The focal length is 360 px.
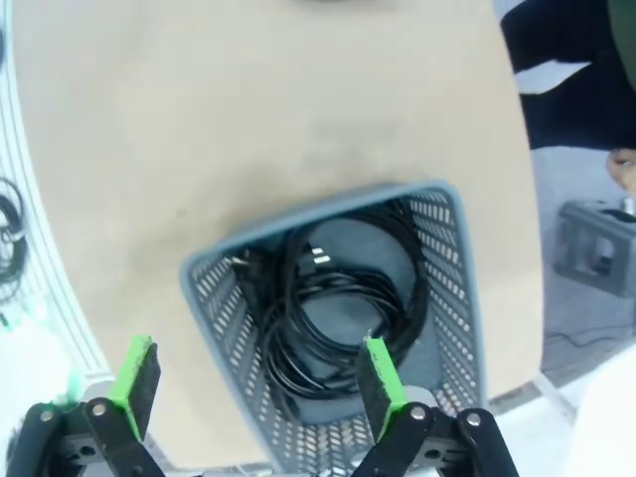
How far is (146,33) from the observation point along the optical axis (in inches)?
12.54

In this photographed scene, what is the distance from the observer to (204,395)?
43.6 centimetres

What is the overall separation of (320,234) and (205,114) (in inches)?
6.95

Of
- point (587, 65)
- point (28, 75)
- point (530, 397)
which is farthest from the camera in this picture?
point (530, 397)

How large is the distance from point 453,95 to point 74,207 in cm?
45.7

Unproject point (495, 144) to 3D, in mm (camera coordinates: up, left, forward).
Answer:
(118, -203, 370)

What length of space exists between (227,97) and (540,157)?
1.302 meters

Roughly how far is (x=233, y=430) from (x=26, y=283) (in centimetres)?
49.4

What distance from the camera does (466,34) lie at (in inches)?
13.16

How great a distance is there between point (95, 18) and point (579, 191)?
1666 millimetres

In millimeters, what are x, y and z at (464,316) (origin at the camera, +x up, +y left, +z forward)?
(-62, -132, 306)

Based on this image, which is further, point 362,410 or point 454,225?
point 362,410

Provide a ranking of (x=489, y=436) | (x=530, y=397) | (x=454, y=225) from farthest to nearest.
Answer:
(x=530, y=397)
(x=454, y=225)
(x=489, y=436)

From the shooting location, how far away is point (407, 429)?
3.23 inches

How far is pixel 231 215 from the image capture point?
379mm

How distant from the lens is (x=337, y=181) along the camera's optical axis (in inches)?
14.79

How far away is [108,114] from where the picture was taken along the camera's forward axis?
340mm

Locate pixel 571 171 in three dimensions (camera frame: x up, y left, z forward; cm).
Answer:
(31.8, -105.3, 122.0)

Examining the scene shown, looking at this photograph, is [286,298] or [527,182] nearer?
[286,298]

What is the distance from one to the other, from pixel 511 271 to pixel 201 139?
0.396 m

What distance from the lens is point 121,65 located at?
0.326 m

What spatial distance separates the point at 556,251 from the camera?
4.303 ft

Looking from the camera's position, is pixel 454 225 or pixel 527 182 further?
pixel 527 182
